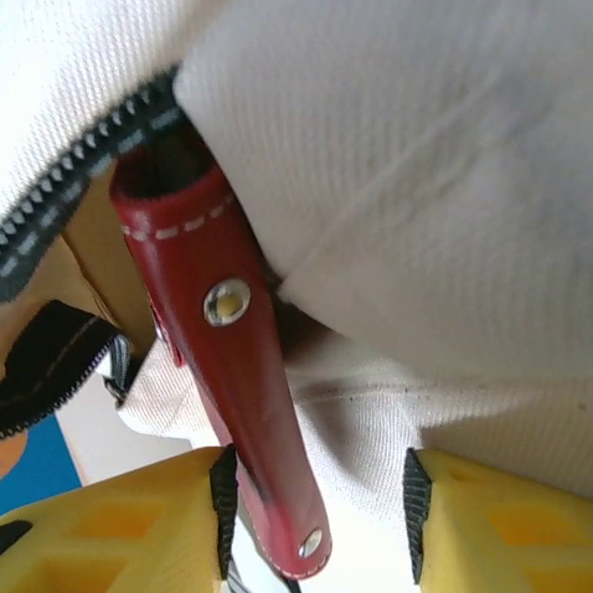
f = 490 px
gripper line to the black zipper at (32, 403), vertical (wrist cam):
1.1 centimeters up
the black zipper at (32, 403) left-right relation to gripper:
Left
